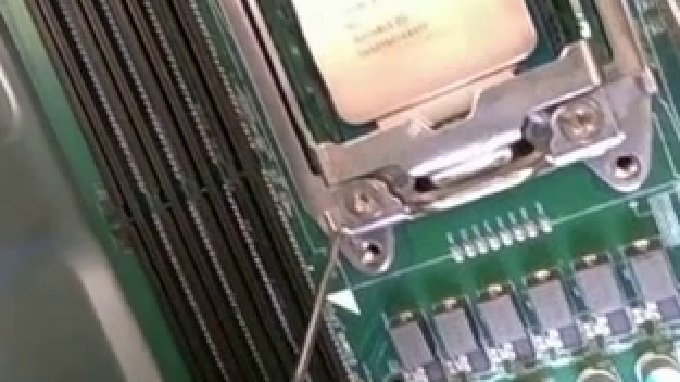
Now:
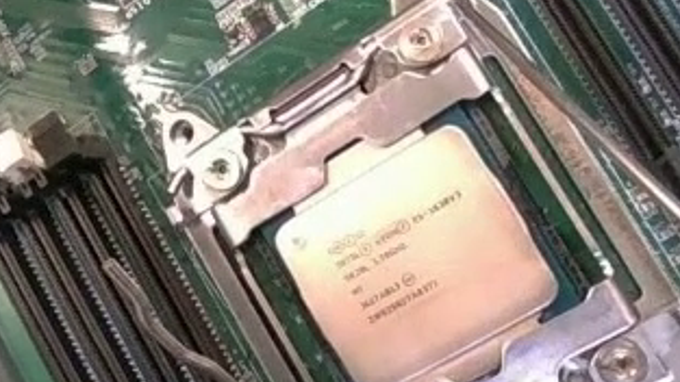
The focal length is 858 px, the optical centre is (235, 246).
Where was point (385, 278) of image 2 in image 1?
[379, 17]
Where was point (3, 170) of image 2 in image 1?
out of view
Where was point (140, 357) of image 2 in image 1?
[143, 69]
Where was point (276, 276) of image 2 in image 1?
[280, 7]
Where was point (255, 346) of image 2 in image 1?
[251, 71]
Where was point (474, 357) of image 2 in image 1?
[449, 99]
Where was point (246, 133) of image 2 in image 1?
out of view
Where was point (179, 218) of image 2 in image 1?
out of view
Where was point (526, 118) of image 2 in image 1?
out of view
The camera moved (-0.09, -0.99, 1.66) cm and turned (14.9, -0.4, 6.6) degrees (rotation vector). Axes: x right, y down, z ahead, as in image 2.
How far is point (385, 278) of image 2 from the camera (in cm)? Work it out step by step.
Match in image 1: (379, 17)
Lens distortion: small
Without the rotation = (379, 17) rotated by (-14.9, 0.4, -6.6) degrees = (366, 230)
Disparity in y = 230 − 278 = -48 px
Pixels from centre = 230 − 246 = -16 px
Depth = (focal length × move down − pixels from centre × move ahead) / disparity = (858 × (-0.99) − (-16) × 1.66) / (-48) = (-849.42 − (-26.56)) / (-48) = -822.86 / (-48) = 17.1 cm
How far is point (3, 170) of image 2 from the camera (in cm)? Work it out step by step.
Match in image 1: out of view, so can't triangulate
Estimated depth ≈ 17.5 cm
